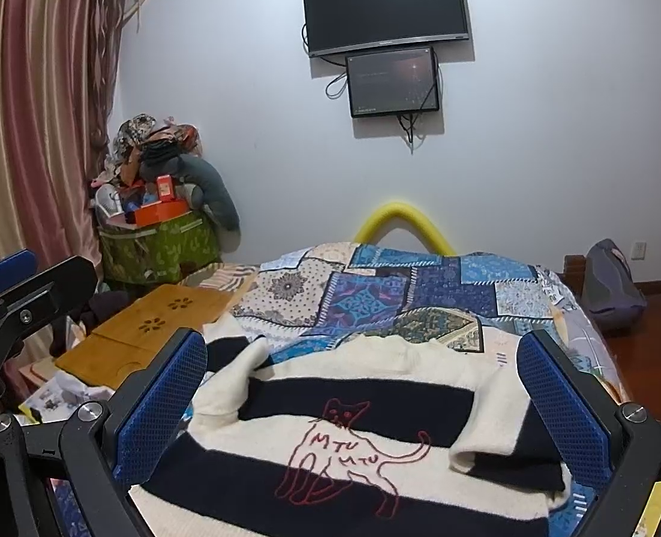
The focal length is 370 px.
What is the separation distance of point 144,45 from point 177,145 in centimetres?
82.5

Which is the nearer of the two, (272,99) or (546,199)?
(546,199)

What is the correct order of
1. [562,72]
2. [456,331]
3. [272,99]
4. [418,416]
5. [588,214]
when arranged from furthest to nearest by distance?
1. [272,99]
2. [588,214]
3. [562,72]
4. [456,331]
5. [418,416]

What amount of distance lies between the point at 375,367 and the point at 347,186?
1.320 m

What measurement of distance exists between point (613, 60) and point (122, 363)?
210.7cm

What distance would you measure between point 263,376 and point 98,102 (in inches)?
81.74

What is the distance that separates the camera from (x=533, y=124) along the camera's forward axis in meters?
1.347

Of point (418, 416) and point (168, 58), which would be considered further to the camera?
point (168, 58)

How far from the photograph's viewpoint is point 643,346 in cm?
110.2

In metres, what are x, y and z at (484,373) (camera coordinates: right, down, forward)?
(0.202, 0.144, 0.452)

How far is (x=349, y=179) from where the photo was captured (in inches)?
67.14

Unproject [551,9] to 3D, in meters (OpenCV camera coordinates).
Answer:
(0.957, -1.119, 1.109)

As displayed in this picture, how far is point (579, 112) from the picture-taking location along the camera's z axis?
125.6cm

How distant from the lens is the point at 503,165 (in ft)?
4.788

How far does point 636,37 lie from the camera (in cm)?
100.2

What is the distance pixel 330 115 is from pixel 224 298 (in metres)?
1.021

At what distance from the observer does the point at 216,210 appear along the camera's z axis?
1853 mm

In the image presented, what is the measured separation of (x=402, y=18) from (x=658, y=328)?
1791 mm

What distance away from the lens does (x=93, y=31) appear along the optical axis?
60.82 inches

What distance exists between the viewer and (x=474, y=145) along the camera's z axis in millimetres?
1468

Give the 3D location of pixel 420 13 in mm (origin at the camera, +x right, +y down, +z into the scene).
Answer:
(364, -1063, 1253)

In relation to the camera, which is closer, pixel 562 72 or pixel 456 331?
pixel 456 331

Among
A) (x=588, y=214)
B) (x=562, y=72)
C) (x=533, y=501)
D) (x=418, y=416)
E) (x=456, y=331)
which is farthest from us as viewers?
(x=588, y=214)
